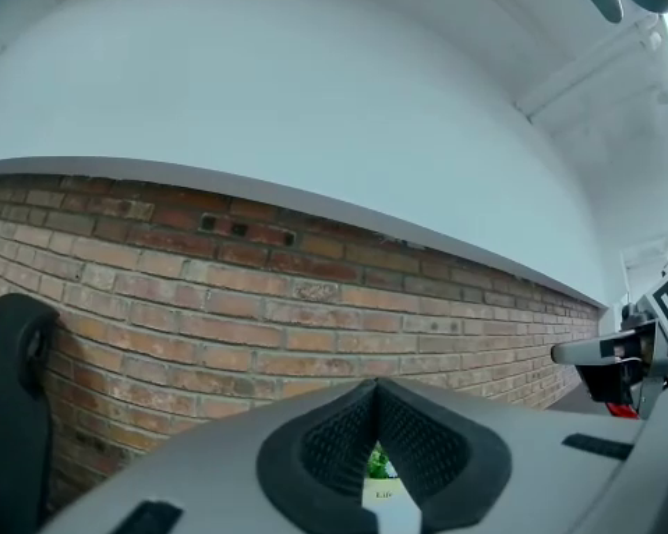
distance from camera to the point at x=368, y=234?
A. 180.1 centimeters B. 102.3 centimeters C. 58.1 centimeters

C.

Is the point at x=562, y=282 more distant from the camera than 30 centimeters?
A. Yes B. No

A.

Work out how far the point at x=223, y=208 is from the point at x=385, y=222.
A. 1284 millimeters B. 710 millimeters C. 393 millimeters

C.

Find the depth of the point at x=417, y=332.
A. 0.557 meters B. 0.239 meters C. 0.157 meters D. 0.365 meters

A.

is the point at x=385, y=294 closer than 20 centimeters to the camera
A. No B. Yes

A.

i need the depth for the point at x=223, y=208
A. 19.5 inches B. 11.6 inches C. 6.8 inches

A.

